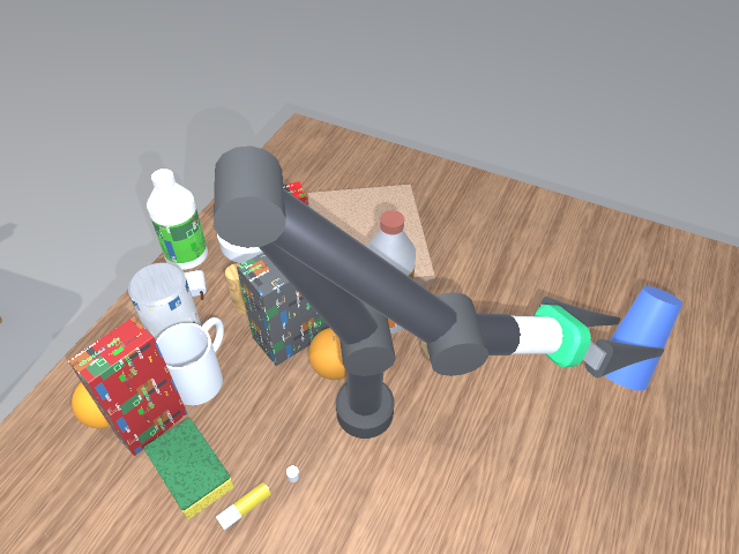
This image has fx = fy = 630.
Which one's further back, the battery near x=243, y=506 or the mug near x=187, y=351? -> the mug
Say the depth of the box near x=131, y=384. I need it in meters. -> 0.700 metres
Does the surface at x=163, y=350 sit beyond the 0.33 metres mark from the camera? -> yes
